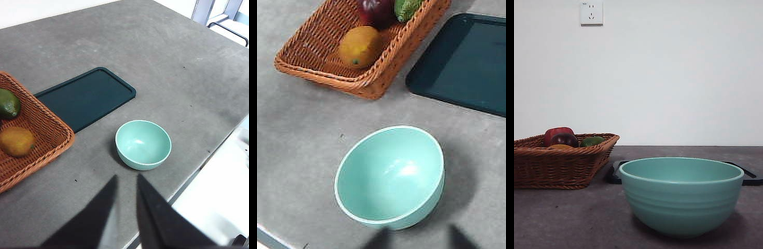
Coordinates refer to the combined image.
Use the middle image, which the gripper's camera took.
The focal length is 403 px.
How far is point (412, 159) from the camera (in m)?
0.459
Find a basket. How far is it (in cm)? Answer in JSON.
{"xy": [316, 54], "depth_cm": 63.5}
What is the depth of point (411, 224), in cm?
40.3
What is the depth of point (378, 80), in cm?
53.4
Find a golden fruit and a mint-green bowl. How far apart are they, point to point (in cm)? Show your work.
Golden fruit: at (359, 46), depth ≈ 56.0 cm
Mint-green bowl: at (391, 175), depth ≈ 46.5 cm
Gap in the image plane ≈ 17.8 cm
Depth gap = 56.0 - 46.5 = 9.5 cm
Straight-line distance = √(gap in the image plane² + depth gap²) = √(17.8² + 9.5²) = 20.2 cm
